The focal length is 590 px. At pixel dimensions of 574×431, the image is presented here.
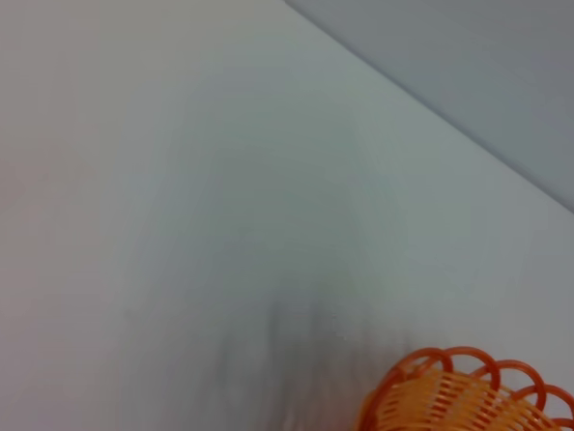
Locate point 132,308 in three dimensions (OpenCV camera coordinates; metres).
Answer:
(-0.052, 0.031, 0.197)

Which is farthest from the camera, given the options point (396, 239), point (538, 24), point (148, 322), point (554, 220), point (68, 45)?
point (554, 220)

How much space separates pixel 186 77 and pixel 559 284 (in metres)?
0.303

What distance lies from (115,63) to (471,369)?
22.3 cm

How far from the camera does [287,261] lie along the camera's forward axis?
0.254 m

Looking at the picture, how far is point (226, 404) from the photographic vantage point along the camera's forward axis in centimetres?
20.3

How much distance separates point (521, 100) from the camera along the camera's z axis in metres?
0.412

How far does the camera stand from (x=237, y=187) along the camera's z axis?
0.255m

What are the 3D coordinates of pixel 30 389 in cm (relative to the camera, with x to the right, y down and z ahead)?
(-7.2, 4.9, 16.5)

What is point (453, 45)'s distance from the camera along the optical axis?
38.0 cm

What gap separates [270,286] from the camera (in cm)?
24.1

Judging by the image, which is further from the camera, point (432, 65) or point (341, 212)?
point (432, 65)

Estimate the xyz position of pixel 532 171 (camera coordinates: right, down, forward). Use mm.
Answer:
(192, -34, 469)

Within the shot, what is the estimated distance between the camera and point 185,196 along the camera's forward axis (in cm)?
23.4

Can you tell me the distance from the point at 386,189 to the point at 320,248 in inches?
3.08

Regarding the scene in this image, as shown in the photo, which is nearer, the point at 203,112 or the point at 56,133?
the point at 56,133

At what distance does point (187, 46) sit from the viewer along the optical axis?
0.277 meters

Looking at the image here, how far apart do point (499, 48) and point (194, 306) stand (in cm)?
27.4

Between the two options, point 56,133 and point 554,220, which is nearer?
point 56,133

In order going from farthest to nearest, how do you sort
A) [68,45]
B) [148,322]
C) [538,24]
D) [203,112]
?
1. [538,24]
2. [203,112]
3. [68,45]
4. [148,322]

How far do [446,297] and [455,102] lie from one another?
16.0 cm

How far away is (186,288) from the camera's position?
0.214 metres

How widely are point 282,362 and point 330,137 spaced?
0.138m
